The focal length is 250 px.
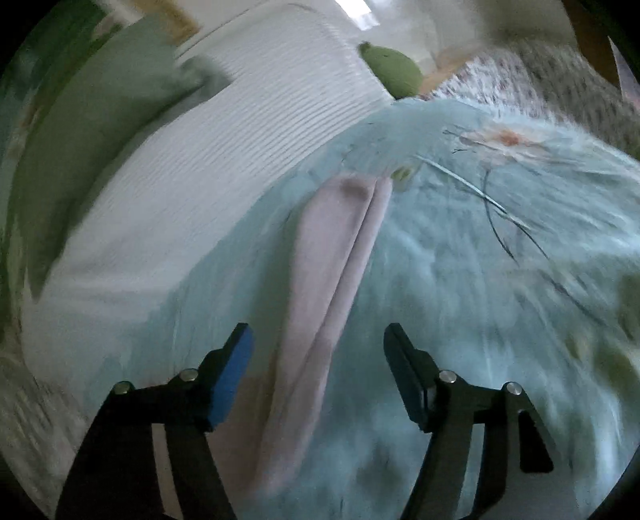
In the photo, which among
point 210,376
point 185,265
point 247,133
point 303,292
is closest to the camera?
point 210,376

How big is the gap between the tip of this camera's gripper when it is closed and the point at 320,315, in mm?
40

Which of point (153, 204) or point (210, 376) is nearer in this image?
point (210, 376)

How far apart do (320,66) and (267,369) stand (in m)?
0.452

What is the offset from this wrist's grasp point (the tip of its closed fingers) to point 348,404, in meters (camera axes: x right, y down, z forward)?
(0.018, 0.049, 0.003)

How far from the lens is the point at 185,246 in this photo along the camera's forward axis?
1.374 feet

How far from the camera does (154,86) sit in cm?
24.3

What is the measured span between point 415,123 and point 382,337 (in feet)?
0.952

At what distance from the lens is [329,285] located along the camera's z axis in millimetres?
181

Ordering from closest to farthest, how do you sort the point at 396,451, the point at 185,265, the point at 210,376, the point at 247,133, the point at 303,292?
1. the point at 210,376
2. the point at 396,451
3. the point at 303,292
4. the point at 247,133
5. the point at 185,265

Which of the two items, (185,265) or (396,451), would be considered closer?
(396,451)

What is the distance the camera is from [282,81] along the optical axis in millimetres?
323

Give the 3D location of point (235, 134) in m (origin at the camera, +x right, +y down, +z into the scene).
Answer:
(-0.136, -0.217, 0.353)

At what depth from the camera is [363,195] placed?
22.4 cm

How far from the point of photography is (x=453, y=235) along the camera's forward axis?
0.531 ft

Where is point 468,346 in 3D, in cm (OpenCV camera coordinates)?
(8.5, 4.6, 11.5)

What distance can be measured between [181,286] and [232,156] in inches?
10.80

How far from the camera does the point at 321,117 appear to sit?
37.7 cm

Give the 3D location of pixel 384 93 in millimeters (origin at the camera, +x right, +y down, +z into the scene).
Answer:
(123, -315, 361)

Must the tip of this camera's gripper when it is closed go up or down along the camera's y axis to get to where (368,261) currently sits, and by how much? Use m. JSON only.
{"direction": "up", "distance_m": 0.039}

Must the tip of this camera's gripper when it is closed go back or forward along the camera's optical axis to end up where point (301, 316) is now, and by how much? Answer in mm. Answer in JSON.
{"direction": "forward", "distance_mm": 44}

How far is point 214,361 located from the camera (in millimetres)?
86

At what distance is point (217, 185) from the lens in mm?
387

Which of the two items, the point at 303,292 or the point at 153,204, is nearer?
the point at 303,292

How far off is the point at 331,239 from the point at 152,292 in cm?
42.3

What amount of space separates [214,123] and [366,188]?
286mm

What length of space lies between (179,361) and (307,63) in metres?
0.517
